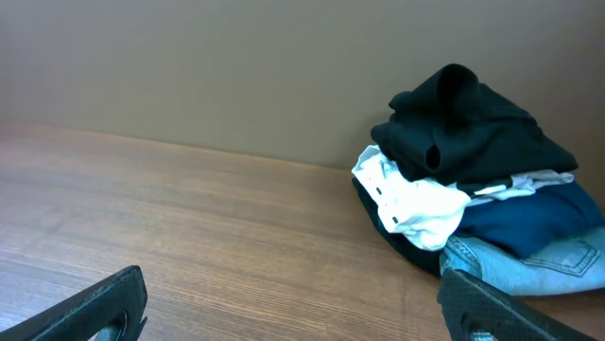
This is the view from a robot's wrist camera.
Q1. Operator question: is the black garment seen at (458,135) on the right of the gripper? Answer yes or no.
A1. Yes

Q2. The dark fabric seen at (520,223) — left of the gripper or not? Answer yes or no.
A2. No

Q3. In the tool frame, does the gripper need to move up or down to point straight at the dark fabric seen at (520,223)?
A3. down

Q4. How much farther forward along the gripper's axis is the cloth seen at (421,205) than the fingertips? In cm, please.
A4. 23.9

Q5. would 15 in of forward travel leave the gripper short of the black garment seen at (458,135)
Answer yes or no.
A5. No

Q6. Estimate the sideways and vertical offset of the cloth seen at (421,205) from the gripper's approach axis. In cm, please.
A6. right 14.1; down 11.5

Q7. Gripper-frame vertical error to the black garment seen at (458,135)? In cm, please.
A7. down 5.0

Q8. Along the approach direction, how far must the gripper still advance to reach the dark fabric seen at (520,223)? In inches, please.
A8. 8.3

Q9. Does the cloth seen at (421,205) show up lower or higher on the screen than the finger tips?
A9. Higher

